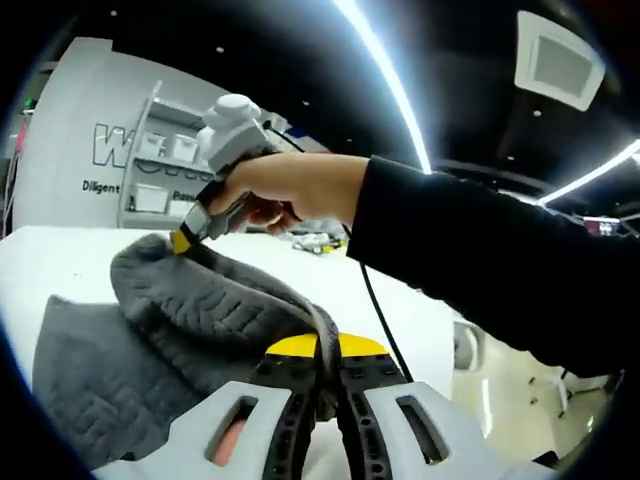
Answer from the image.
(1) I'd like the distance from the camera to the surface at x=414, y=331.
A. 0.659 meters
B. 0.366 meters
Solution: B. 0.366 meters
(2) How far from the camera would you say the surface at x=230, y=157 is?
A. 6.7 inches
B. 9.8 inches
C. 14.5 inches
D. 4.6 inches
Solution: A. 6.7 inches
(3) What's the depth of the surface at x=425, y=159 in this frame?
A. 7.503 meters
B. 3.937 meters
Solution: B. 3.937 meters
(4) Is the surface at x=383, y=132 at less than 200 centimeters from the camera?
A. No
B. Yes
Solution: A. No
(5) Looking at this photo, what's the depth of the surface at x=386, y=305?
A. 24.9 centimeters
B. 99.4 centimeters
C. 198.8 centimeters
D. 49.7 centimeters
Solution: D. 49.7 centimeters
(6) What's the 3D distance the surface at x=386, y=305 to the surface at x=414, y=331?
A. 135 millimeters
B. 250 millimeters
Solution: A. 135 millimeters
